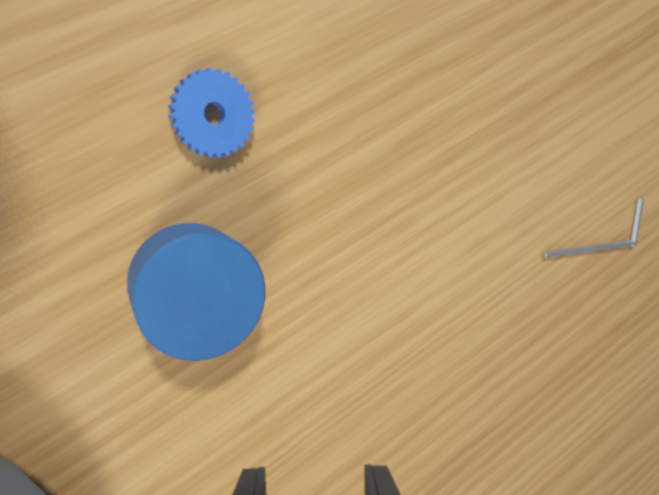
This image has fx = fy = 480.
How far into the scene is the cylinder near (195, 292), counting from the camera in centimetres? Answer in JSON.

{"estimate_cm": 16.8}

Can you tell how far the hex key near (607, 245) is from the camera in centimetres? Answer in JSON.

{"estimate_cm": 30.7}

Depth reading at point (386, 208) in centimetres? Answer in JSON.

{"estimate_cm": 23.1}

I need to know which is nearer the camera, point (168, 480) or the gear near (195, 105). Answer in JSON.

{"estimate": "gear near (195, 105)"}

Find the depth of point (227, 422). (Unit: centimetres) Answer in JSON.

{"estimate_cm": 21.4}

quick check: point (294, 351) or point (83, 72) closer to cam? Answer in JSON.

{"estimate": "point (83, 72)"}

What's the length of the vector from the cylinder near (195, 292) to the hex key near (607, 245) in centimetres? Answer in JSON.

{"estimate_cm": 26.0}

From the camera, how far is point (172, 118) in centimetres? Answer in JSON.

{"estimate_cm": 17.6}

